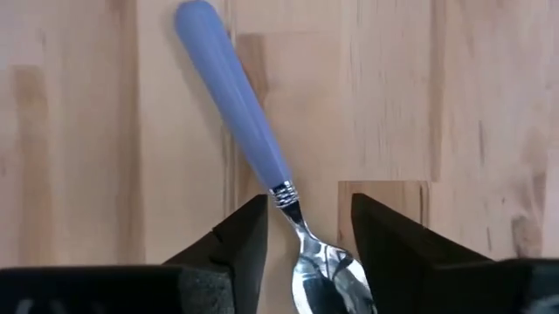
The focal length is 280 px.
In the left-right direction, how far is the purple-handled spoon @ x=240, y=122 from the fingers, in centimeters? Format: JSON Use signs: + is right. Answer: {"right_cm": -2.8}
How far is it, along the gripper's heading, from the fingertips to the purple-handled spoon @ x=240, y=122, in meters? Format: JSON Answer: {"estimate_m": 0.012}
